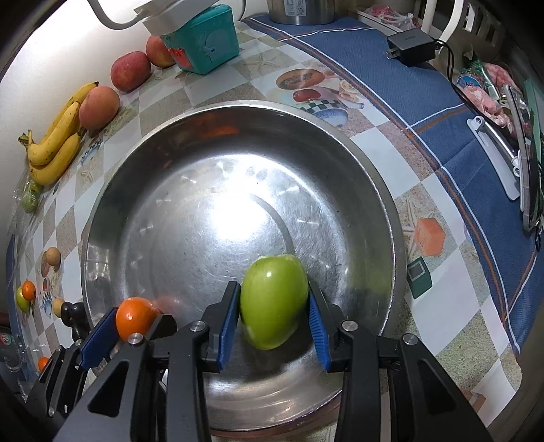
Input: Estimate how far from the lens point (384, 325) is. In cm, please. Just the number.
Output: 8.8
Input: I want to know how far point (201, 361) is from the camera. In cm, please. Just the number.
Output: 6.1
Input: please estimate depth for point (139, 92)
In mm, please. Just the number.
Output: 220
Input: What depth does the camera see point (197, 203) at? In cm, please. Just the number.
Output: 15.4
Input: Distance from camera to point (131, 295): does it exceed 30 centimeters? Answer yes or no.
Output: No
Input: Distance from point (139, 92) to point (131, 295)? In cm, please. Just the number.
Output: 29.6
